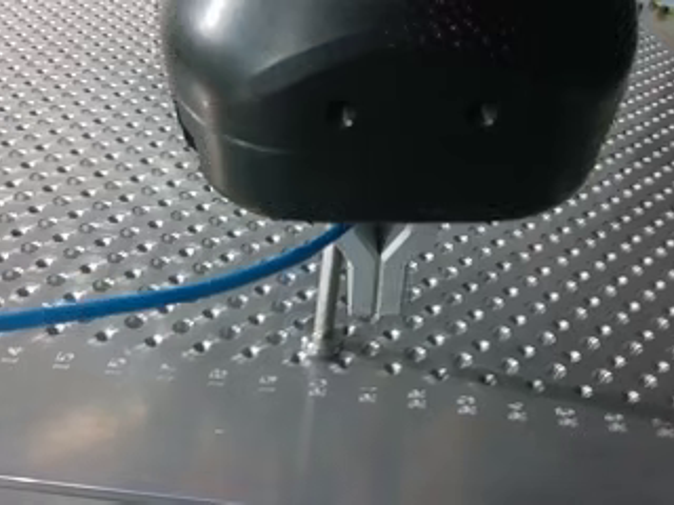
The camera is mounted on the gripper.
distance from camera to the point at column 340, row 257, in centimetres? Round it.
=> The point at column 340, row 257 appears at a camera distance of 24 cm.
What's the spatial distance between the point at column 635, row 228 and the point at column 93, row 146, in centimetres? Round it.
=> The distance separating the point at column 635, row 228 and the point at column 93, row 146 is roughly 32 cm.
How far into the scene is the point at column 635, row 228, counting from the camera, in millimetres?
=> Relative to the camera, the point at column 635, row 228 sits at a depth of 374 mm.
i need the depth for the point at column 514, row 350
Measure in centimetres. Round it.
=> In this image, the depth of the point at column 514, row 350 is roughly 28 cm.
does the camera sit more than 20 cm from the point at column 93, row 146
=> yes
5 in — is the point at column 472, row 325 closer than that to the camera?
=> no
